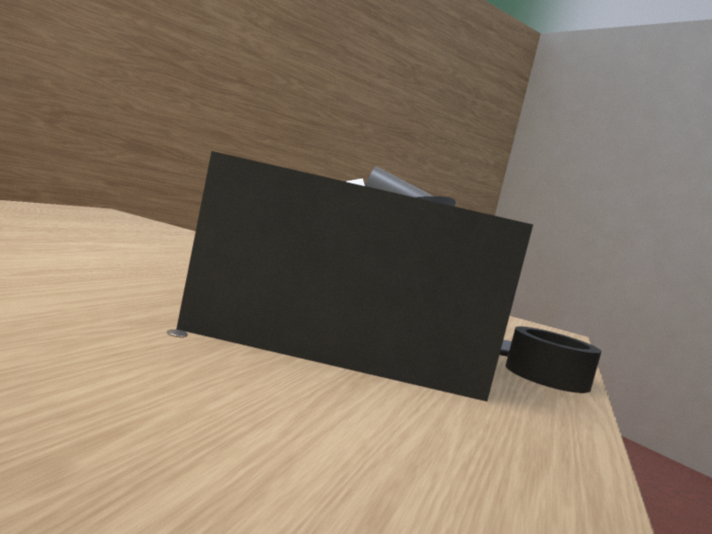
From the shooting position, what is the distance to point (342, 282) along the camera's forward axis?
566 millimetres

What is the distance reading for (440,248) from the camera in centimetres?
56.0

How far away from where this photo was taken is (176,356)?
1.638 feet

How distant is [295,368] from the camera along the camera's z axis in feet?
1.776

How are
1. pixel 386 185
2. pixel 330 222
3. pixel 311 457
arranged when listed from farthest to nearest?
pixel 386 185
pixel 330 222
pixel 311 457

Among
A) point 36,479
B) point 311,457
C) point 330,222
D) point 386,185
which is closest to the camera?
point 36,479

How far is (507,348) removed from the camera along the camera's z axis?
81.5cm

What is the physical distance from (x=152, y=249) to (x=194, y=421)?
684 mm

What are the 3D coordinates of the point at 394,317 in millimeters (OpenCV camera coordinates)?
(36, 47, 568)

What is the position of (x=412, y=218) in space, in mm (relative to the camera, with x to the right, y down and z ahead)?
(51, -44, 558)

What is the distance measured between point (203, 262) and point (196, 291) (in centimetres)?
2.9

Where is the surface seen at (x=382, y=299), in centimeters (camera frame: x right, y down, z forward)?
(2.4, 3.0, 56.7)

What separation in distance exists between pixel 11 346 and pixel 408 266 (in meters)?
0.326

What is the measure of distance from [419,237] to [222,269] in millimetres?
184

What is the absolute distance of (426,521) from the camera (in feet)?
1.062

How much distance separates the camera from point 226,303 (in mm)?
572

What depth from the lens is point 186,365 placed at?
19.02 inches

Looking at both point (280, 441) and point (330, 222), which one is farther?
point (330, 222)

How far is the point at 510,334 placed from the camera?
987 millimetres

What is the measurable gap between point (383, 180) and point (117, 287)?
367mm

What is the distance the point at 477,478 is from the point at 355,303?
216 mm

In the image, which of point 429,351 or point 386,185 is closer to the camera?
point 429,351
